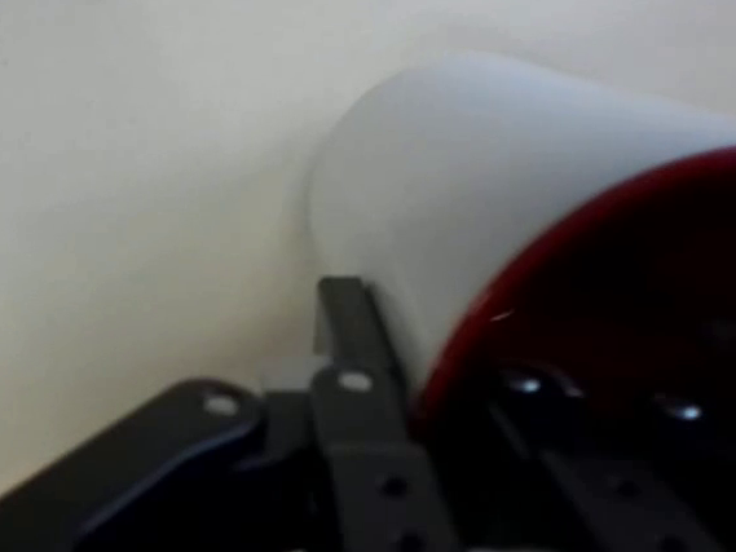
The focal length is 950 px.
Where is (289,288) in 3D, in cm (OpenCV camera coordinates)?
(-2.2, 0.4, 26.7)

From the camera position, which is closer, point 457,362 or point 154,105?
point 457,362

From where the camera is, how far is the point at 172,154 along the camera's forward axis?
0.24 metres

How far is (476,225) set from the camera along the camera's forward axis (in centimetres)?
13.9

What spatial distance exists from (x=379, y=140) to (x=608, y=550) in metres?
0.12

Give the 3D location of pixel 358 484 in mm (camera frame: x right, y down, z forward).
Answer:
(-1, 21, 99)

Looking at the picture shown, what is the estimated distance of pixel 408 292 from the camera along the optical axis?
5.79 inches

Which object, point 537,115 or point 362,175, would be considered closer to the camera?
point 537,115

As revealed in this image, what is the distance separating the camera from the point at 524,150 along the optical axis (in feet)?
0.49

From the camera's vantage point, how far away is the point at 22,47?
0.22 metres

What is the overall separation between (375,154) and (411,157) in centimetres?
2.0

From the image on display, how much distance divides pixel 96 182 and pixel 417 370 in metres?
0.14

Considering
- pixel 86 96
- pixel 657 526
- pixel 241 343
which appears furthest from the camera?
pixel 241 343

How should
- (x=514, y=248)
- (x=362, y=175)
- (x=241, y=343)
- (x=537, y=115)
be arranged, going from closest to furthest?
(x=514, y=248)
(x=537, y=115)
(x=362, y=175)
(x=241, y=343)

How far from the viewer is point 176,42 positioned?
228 millimetres

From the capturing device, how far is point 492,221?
0.14 metres

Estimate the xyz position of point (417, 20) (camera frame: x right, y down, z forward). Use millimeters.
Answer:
(12, -63, 236)

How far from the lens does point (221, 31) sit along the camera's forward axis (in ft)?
0.75

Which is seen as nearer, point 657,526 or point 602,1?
point 657,526

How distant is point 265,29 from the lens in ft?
0.76

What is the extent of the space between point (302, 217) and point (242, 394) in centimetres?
13.8

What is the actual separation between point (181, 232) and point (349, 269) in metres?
0.08
